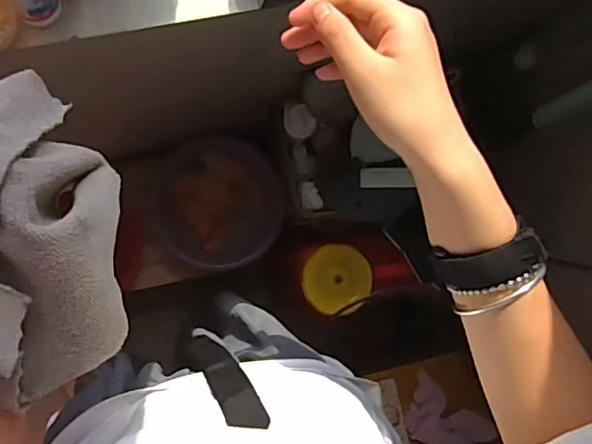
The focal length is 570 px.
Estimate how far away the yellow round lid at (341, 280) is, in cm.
98.8
